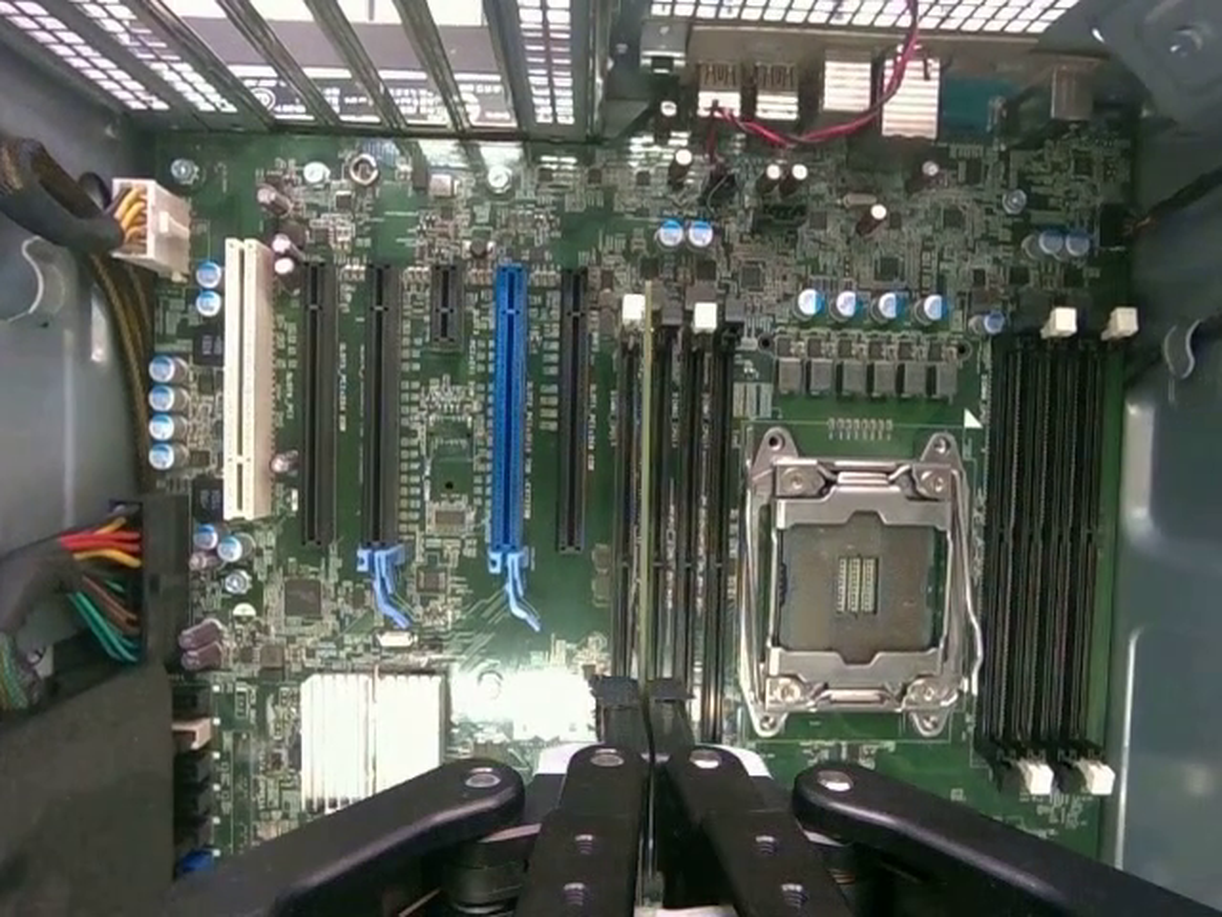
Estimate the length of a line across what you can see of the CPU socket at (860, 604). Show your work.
True span ~ 8.4 cm
Edge pixels: (860, 459), (860, 709)
Span in the image = 709 - 459 = 250 px
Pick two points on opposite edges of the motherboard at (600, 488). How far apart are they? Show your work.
True span ~ 31.8 cm
Edge pixels: (165, 488), (1116, 488)
Span in the image = 1116 - 165 = 951 px
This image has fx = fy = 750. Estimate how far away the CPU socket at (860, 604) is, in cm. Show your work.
Distance from the camera = focal length * true span / span in the image = 750 * 8.4 / 250 = 25.2 cm
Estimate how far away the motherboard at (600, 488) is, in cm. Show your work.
Distance from the camera = focal length * true span / span in the image = 750 * 31.8 / 951 = 25.1 cm
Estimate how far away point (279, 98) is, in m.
0.219
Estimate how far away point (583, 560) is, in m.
0.250
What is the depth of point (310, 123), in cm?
23.6
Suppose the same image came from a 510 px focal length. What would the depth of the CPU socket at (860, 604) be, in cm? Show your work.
Distance from the camera = focal length * true span / span in the image = 510 * 8.4 / 250 = 17.1 cm
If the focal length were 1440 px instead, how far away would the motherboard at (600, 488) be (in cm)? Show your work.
Distance from the camera = focal length * true span / span in the image = 1440 * 31.8 / 951 = 48.2 cm
